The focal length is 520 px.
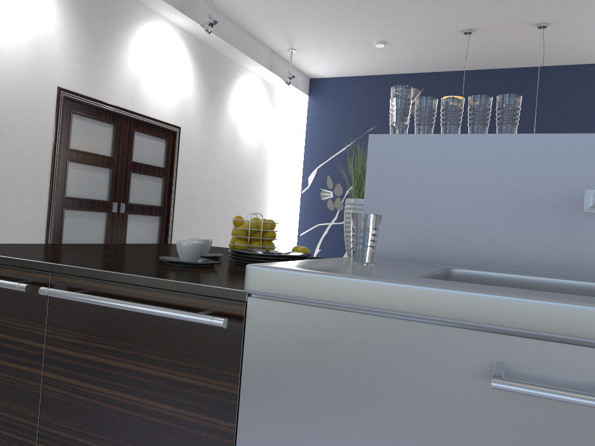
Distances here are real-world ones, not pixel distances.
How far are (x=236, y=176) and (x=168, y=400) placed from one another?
6465 millimetres

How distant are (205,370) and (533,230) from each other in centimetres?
98

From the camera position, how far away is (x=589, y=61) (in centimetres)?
696

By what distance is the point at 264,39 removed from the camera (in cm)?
708

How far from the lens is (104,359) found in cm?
116

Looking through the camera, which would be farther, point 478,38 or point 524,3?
point 478,38

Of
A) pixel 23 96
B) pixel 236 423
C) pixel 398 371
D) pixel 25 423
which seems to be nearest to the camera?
pixel 398 371

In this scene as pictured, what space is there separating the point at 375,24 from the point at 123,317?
5.90 metres

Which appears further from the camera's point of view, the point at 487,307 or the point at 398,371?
the point at 398,371

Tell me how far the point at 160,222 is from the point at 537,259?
512 centimetres

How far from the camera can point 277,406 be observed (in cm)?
97

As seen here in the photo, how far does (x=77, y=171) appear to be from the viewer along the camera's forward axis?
490cm

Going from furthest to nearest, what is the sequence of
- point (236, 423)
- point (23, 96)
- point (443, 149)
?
1. point (23, 96)
2. point (443, 149)
3. point (236, 423)

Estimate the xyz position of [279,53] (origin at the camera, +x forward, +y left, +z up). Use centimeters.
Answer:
(761, 27, 250)

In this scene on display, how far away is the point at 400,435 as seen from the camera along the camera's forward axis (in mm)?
875

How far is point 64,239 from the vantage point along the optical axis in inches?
190

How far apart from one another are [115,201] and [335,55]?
12.9ft

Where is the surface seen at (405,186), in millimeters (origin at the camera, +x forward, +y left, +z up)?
(1596, -336, 114)

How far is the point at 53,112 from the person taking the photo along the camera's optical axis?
4575 mm

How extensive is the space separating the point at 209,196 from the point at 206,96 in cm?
129

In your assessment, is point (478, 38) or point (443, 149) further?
point (478, 38)

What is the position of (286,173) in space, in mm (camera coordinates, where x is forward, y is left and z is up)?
(8879, 195, 856)

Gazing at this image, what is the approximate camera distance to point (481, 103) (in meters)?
1.53
